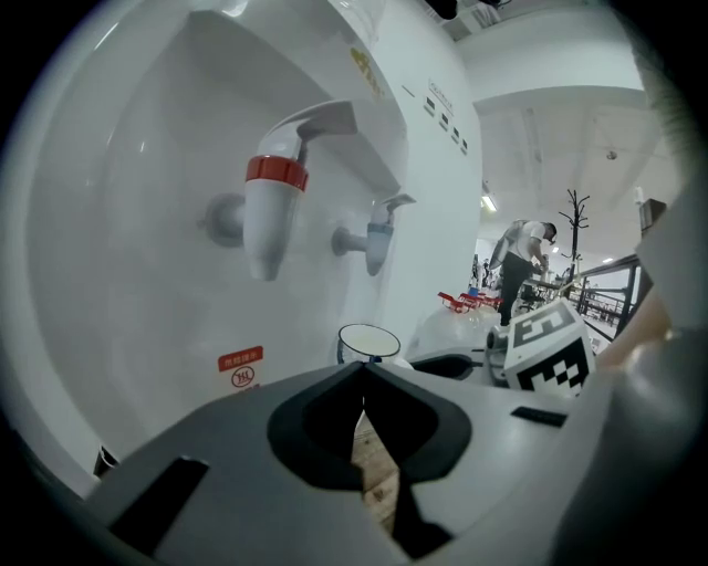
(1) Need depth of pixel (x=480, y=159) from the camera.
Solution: 37.4 inches
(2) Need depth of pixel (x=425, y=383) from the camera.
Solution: 3.0 inches
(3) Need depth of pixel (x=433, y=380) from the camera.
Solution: 3.0 inches
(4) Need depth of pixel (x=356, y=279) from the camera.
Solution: 8.4 inches
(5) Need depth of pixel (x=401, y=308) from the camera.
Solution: 27.5 inches
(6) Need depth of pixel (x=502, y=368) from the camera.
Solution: 4.2 inches
